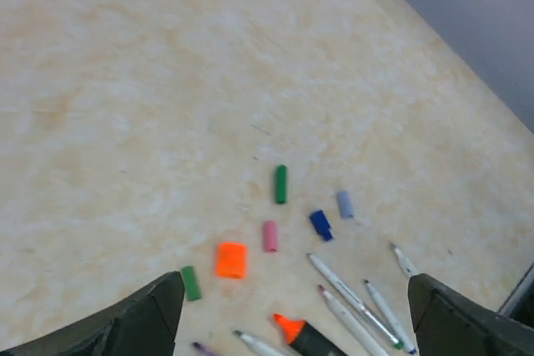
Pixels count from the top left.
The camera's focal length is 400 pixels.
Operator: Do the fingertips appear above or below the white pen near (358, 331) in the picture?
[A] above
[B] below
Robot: [A]
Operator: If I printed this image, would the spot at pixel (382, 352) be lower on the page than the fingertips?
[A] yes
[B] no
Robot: [A]
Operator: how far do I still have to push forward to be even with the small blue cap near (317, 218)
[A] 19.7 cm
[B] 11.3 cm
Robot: [A]
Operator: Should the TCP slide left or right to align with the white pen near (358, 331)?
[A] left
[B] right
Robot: [B]
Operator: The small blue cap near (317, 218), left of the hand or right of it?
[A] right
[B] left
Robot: [A]
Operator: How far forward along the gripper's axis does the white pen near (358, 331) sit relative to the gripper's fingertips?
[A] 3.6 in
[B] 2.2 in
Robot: [A]
